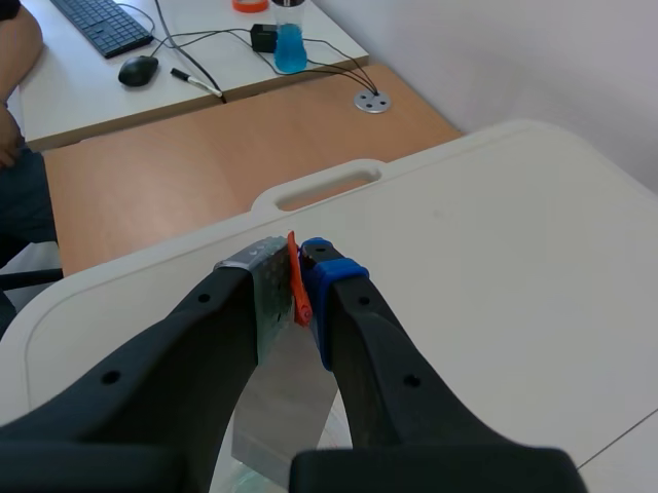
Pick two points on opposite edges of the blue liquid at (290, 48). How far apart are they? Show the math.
Real size: about 5.5 cm
Edges: (277, 48), (303, 48)
Size in the image = 303 - 277 = 26 px
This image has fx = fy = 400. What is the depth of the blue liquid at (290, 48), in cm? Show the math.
Depth = focal length * real size / size in the image = 400 * 5.5 / 26 = 84.6 cm
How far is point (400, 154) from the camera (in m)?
0.719
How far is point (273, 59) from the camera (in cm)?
86.7
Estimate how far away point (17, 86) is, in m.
0.792
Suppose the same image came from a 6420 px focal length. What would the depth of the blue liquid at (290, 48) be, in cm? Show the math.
Depth = focal length * real size / size in the image = 6420 * 5.5 / 26 = 1358.1 cm
